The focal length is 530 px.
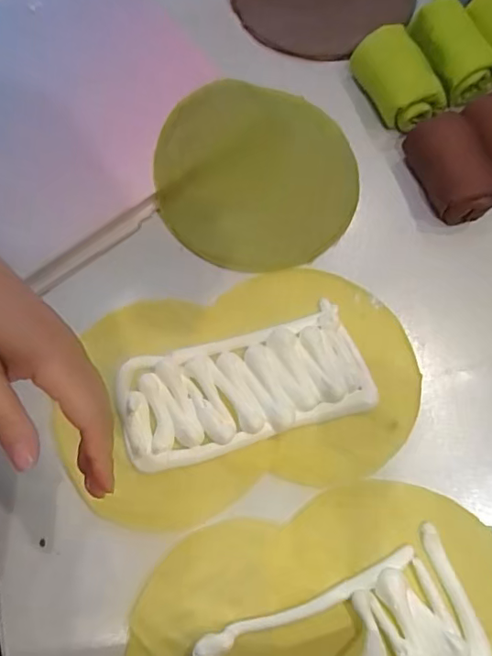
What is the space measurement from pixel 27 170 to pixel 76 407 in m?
0.35

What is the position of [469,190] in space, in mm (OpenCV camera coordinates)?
(208, -129, 500)

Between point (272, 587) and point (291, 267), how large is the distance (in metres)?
0.29

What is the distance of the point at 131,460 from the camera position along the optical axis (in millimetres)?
454

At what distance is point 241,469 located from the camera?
18.09 inches

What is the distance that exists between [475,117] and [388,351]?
240 mm

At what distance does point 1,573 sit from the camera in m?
0.43

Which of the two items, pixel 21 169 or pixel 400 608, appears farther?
pixel 21 169

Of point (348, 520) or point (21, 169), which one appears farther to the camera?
point (21, 169)

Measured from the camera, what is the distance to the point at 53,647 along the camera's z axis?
416mm

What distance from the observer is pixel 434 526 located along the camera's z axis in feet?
1.47

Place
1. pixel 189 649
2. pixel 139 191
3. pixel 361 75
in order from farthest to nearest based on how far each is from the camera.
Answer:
1. pixel 361 75
2. pixel 139 191
3. pixel 189 649

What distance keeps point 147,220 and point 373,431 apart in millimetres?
297

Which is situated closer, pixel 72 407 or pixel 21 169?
pixel 72 407

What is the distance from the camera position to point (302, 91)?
608 millimetres

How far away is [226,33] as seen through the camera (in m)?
0.61

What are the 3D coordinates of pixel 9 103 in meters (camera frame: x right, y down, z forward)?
(-0.243, -0.230, 0.540)

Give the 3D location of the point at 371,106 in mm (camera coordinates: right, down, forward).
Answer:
(139, -246, 594)

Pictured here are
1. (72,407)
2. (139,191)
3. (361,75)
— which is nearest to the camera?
(72,407)

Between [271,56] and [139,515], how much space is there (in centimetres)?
51.1

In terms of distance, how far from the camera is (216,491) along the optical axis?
0.45 metres

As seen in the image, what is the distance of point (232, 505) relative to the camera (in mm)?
451

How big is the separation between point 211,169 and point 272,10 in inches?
10.48
